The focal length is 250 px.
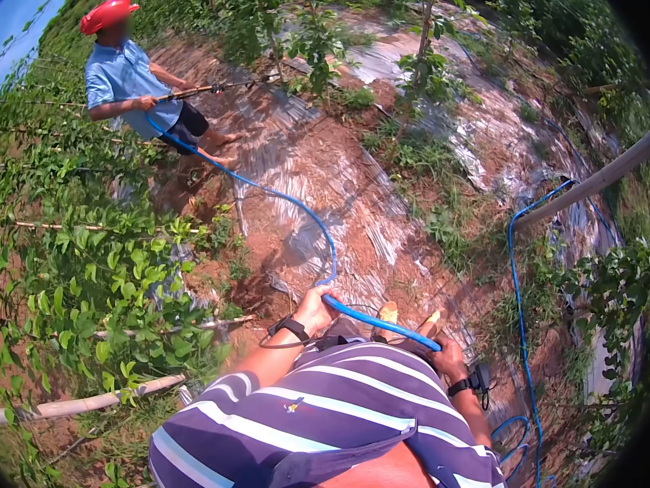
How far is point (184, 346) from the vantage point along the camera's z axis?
951 millimetres

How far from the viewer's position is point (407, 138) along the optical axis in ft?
5.01

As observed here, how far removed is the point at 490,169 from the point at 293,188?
1.40 meters

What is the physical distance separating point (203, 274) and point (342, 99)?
1635 mm

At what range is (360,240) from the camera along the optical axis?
142.9 centimetres

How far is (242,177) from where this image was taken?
1613 millimetres

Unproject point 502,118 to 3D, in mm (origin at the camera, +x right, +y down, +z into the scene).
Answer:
(1579, -1056, 1565)

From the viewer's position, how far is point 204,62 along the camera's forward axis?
2.23 m

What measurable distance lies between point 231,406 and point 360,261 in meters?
1.22

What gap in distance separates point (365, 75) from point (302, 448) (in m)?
2.26

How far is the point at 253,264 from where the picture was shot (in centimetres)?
149.9

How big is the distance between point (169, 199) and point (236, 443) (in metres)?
1.96

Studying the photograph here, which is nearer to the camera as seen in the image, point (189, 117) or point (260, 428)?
point (260, 428)

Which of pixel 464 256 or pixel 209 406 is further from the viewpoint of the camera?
pixel 464 256

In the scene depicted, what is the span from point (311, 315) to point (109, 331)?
867mm

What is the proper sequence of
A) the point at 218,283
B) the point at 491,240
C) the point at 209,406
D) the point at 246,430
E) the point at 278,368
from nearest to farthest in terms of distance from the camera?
1. the point at 246,430
2. the point at 209,406
3. the point at 278,368
4. the point at 491,240
5. the point at 218,283

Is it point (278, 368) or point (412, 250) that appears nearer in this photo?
point (278, 368)

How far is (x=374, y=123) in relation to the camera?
161.7cm

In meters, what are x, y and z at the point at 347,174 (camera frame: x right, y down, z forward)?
(0.150, -0.446, 1.575)

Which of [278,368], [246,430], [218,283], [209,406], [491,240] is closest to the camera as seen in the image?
[246,430]

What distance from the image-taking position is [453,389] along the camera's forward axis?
441 millimetres

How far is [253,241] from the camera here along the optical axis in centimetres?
152.8

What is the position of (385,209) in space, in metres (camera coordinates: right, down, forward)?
(0.367, -0.202, 1.468)
